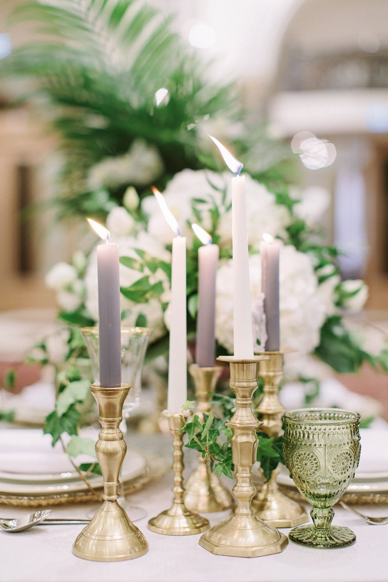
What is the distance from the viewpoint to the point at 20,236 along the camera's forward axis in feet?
19.4

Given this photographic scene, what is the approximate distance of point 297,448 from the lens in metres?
0.57

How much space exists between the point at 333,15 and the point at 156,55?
689cm

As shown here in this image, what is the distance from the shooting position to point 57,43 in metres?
1.21

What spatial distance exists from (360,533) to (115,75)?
96 centimetres

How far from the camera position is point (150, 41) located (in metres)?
1.17

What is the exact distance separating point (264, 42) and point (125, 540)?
192 inches

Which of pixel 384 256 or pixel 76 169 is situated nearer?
pixel 76 169

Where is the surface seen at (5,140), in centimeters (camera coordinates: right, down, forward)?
(-185, -148, 575)

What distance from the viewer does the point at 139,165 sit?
1.21 m

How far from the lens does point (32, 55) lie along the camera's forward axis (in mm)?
1206

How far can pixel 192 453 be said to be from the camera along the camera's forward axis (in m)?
0.93

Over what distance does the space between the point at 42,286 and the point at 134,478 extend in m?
5.33

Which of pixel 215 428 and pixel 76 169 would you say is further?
pixel 76 169

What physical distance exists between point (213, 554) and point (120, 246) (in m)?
0.44

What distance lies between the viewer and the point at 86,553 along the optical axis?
1.76 feet

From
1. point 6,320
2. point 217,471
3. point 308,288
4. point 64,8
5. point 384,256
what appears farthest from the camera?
point 384,256

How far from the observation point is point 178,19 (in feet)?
12.0

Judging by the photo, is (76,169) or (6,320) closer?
(76,169)

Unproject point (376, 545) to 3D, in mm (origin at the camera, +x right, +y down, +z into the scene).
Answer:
(179, 249, 572)

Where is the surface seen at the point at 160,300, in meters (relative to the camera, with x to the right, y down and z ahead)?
(-0.04, 0.01, 0.79)

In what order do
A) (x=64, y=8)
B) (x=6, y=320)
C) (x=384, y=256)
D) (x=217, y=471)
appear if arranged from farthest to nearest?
(x=384, y=256) > (x=6, y=320) > (x=64, y=8) > (x=217, y=471)

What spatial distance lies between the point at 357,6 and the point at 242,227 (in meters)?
7.55
